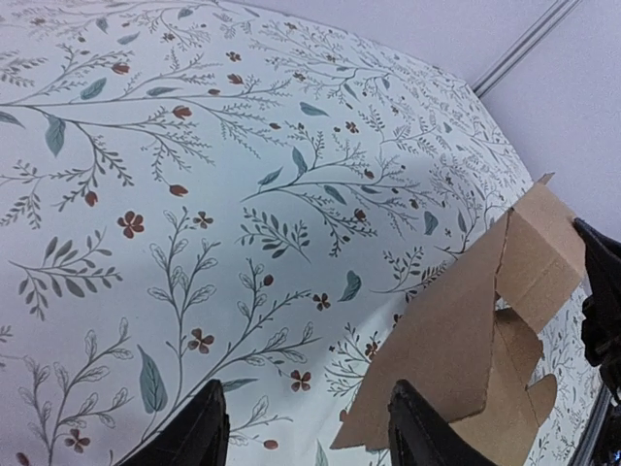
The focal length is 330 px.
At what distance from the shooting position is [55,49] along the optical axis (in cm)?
20.3

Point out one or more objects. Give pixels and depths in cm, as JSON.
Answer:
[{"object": "floral cloth", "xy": [193, 193], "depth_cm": 20.7}]

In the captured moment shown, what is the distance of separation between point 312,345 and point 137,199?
14.1 centimetres

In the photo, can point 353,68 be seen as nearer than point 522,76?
Yes

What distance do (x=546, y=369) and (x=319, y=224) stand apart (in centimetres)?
34.0

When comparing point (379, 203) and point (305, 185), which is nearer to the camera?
point (305, 185)

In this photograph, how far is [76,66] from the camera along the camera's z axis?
0.674ft

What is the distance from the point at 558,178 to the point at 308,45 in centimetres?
59.2

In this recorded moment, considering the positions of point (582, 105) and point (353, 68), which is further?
point (582, 105)

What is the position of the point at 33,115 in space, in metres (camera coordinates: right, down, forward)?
(-0.196, -0.080, 0.171)

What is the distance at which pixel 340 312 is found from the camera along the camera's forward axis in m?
0.216

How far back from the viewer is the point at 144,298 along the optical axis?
0.530 ft

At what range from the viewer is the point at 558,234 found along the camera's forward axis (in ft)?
0.532

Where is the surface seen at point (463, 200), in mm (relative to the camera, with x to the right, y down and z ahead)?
(189, -33, 371)

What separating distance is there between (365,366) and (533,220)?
0.140 meters

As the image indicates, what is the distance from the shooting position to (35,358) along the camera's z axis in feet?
0.384

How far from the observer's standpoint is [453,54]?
0.591 metres

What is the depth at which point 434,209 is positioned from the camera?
0.329m
